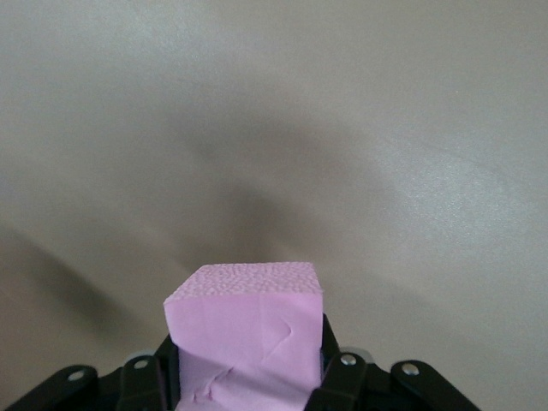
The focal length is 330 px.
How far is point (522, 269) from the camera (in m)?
0.234
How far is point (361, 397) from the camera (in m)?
0.094
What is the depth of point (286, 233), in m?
0.263
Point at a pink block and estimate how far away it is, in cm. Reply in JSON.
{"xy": [244, 321], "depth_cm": 12.3}
